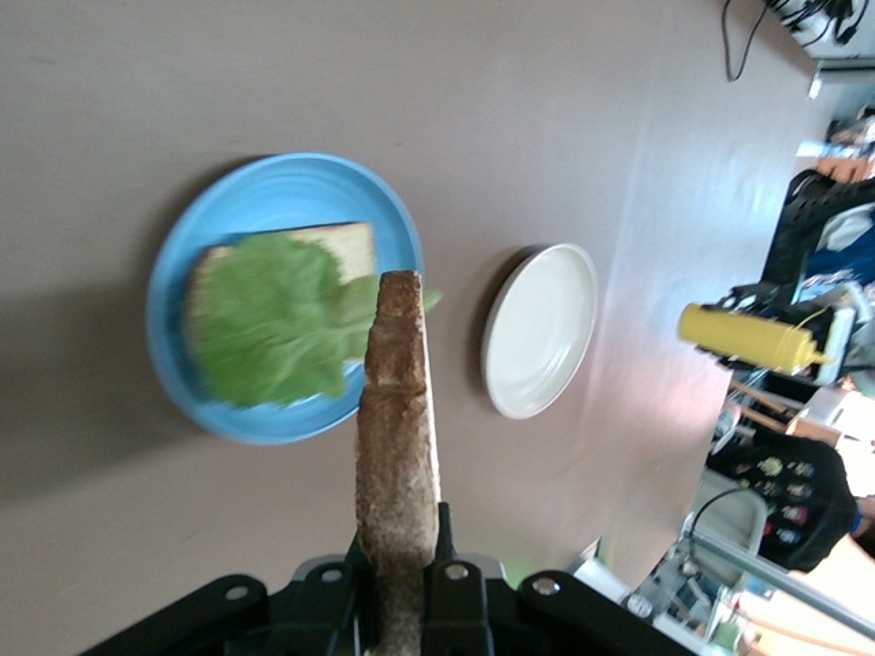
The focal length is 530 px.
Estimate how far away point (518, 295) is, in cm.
57.0
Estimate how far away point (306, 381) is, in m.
0.36
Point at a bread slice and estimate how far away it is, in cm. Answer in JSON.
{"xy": [397, 447], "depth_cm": 12.1}
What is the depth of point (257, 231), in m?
0.34
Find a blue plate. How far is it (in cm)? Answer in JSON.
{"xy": [298, 190], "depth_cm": 35.0}
